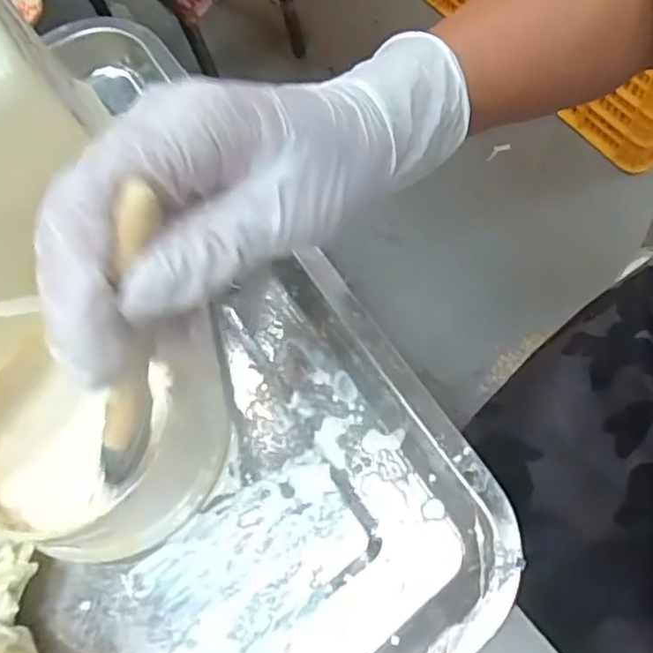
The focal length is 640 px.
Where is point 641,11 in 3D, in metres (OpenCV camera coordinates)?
(0.149, -0.149, 0.268)

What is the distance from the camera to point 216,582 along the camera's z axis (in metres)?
0.298

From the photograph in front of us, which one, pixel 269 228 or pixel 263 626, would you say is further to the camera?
pixel 263 626

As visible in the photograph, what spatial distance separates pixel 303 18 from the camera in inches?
53.10

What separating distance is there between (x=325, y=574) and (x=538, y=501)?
16.9 cm

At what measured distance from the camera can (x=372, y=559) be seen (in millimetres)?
296

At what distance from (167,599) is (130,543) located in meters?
0.028

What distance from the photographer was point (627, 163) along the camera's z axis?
3.666 feet

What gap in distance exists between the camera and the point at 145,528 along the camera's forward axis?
299 mm

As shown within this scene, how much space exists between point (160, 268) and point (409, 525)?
0.582ft

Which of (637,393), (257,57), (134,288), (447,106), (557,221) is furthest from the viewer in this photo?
(257,57)

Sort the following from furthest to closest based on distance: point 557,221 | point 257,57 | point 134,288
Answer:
point 257,57 → point 557,221 → point 134,288

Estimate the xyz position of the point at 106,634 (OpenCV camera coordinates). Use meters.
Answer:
(-0.086, 0.122, 0.302)

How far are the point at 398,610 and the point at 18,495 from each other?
6.18 inches

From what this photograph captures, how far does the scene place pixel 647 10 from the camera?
0.880 feet

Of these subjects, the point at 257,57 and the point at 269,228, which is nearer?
the point at 269,228

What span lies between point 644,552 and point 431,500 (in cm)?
18.3

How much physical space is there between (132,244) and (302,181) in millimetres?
50

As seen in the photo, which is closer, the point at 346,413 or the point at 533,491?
the point at 346,413

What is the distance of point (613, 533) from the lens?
0.389 meters

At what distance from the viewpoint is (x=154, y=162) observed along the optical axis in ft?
0.562

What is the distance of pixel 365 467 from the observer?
307 mm

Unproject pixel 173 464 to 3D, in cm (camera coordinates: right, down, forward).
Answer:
(-6.2, 5.6, 29.8)
